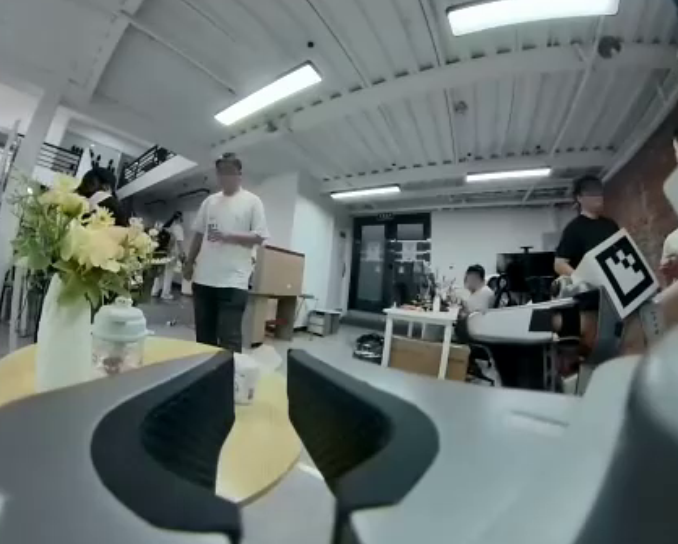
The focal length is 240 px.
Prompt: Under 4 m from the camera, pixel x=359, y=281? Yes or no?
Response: No.

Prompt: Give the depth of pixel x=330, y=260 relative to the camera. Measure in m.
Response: About 5.098 m.

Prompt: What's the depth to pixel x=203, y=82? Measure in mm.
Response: About 1792 mm.

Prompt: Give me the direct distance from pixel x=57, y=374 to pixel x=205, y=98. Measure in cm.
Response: About 305.9 cm.

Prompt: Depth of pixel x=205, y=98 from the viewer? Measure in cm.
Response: About 204.7 cm.

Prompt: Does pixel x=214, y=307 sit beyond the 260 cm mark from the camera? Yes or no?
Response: No.

